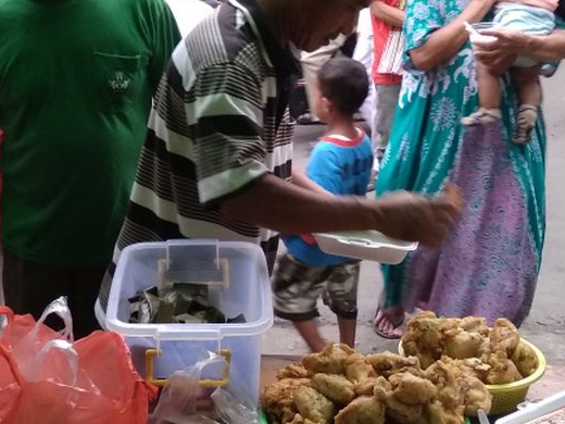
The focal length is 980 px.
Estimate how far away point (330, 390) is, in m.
1.807
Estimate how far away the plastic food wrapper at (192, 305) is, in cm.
189.5
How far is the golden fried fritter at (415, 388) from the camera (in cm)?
172.0
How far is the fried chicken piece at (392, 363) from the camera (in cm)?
193.1
